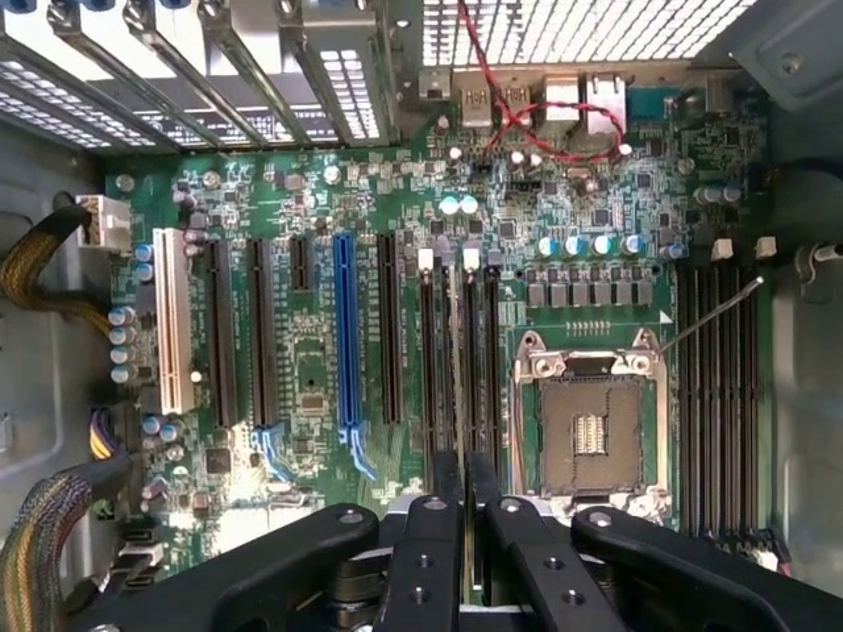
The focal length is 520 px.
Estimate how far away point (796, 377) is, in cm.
24.3
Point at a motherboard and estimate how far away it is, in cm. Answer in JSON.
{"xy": [347, 315], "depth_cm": 24.7}
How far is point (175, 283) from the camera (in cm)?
24.0
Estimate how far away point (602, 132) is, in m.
0.222
